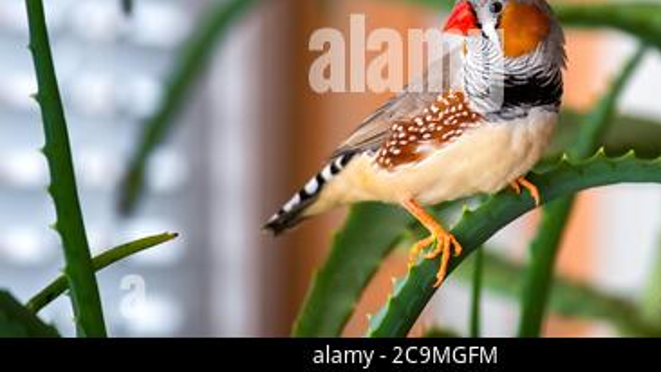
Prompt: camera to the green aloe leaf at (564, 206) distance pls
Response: Roughly 60.1 centimetres.

